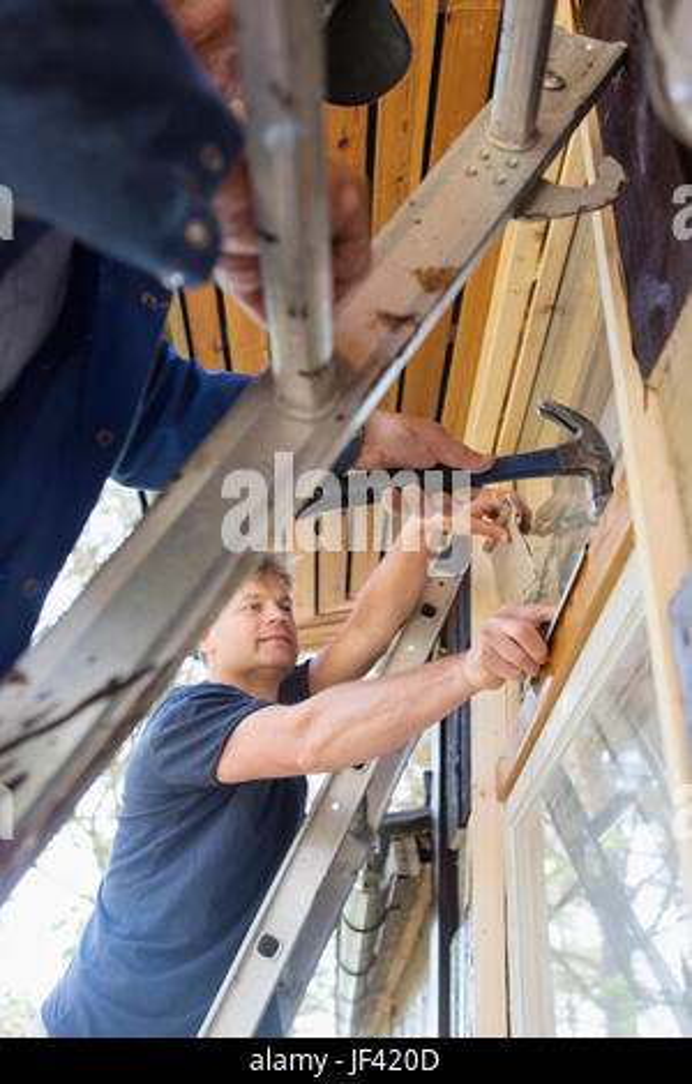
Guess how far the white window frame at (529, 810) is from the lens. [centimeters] 178.9
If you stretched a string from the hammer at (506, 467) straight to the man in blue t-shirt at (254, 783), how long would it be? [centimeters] 63.6
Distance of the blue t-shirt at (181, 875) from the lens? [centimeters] 182.7
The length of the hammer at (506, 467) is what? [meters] 0.358
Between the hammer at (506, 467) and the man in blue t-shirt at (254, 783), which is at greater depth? man in blue t-shirt
